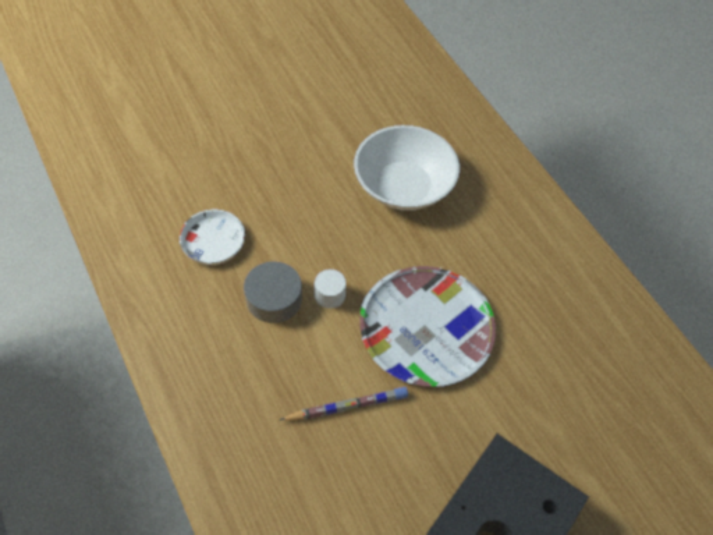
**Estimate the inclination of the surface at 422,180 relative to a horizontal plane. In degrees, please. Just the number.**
1

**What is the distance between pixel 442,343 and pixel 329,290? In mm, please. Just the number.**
129

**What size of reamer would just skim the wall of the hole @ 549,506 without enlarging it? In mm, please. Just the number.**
13

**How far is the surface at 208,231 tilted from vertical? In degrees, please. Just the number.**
90

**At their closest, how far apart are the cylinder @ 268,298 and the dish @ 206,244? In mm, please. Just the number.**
37

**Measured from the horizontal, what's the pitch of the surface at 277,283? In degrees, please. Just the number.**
0

